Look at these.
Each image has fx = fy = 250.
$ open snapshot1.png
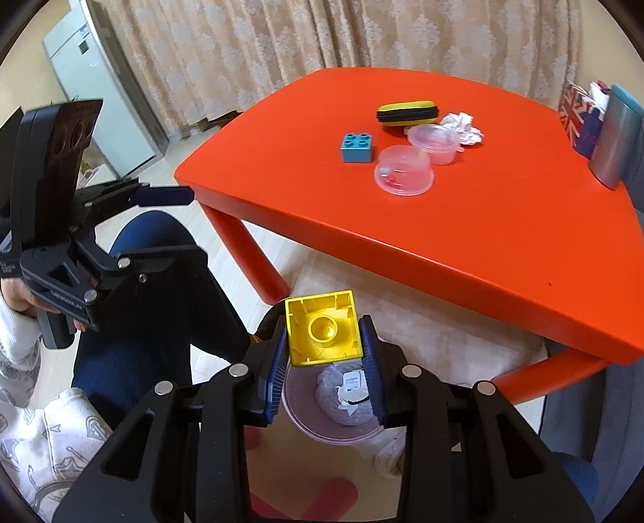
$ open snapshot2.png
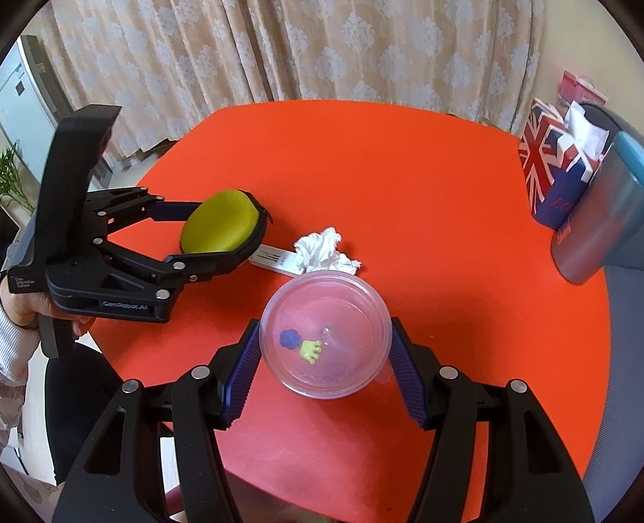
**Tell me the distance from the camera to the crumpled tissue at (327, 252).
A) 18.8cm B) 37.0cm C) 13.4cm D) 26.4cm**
A)

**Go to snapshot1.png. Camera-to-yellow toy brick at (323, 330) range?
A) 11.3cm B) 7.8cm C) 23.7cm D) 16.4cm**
A)

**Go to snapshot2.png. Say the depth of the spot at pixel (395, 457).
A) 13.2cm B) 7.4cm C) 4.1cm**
A)

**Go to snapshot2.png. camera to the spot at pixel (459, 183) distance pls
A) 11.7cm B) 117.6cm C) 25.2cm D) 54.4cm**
C)

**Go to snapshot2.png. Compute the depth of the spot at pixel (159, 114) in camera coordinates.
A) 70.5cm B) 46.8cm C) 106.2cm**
C)

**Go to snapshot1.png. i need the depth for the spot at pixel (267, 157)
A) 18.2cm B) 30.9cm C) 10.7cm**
B)

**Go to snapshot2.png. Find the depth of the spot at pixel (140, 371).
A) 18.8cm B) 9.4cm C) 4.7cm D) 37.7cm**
A)

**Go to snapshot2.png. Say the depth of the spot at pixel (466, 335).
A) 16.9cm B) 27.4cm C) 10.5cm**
A)

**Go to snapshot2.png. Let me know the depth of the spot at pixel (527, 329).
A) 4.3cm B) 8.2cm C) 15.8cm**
C)

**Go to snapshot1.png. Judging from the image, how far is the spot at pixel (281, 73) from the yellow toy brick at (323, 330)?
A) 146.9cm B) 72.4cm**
A)

